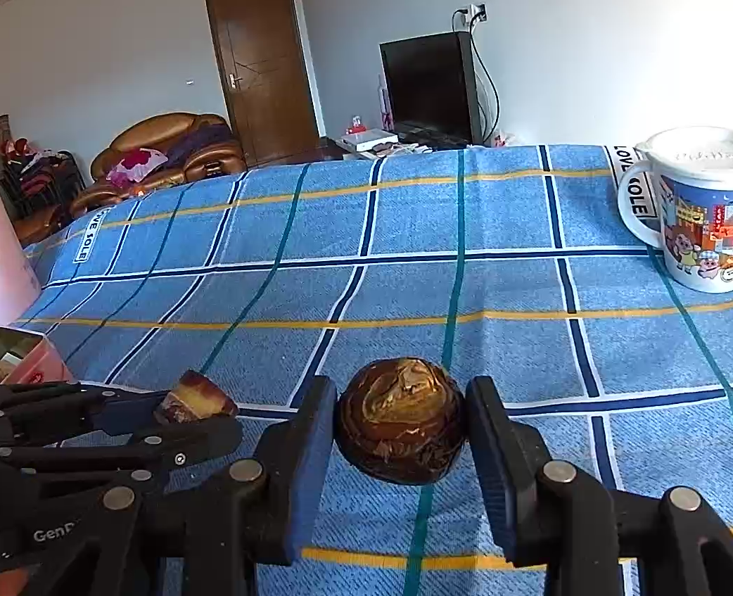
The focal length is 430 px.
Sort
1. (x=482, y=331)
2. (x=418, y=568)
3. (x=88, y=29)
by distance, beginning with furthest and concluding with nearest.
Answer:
(x=88, y=29)
(x=482, y=331)
(x=418, y=568)

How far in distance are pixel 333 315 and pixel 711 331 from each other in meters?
0.251

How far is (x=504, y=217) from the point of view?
33.4 centimetres

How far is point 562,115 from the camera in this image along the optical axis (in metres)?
1.209

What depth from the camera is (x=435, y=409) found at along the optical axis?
0.361ft

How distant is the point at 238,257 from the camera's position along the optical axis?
387mm

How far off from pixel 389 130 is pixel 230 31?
259.5 centimetres

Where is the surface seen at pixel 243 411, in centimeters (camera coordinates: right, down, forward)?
(-7.0, 6.5, 23.3)

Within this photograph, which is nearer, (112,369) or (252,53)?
(112,369)

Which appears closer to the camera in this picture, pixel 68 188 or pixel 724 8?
pixel 724 8

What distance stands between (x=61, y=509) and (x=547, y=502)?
0.128m

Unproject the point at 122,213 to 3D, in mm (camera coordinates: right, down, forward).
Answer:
(-312, -103, 481)

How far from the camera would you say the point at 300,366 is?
0.259m

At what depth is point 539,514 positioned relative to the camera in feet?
0.227

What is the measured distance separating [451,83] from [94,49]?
3.692 meters

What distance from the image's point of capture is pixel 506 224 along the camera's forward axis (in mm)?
331

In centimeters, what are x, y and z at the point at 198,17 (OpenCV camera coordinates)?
(-170.0, -268.2, 332.6)

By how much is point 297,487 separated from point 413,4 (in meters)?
2.260

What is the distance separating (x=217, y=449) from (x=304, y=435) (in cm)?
9.5

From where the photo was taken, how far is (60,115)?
3162mm

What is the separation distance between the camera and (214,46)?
354.7cm

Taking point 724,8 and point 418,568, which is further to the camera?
point 724,8

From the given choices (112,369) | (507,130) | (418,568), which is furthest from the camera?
(507,130)
